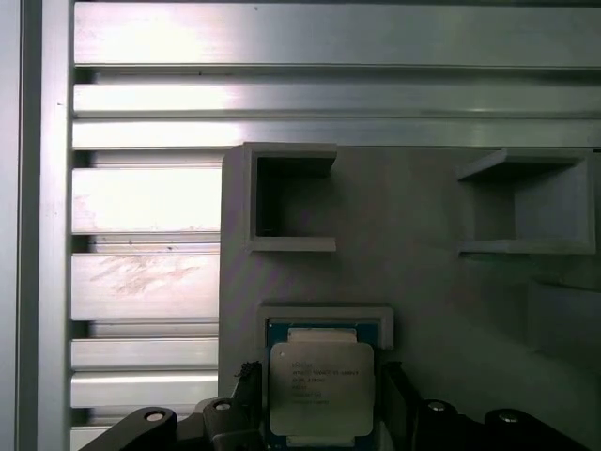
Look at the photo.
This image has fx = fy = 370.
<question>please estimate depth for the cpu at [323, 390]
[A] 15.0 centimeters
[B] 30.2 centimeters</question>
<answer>A</answer>
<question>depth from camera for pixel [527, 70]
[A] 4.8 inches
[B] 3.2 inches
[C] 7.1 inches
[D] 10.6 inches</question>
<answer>C</answer>
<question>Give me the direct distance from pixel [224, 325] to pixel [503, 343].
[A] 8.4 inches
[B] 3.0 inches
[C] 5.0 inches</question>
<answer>C</answer>
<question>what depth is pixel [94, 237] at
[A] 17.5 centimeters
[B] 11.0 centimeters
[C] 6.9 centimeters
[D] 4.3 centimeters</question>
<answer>A</answer>
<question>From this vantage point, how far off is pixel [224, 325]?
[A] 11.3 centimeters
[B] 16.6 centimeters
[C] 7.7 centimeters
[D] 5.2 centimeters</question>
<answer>B</answer>
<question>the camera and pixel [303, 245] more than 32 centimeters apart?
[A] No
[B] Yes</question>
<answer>A</answer>
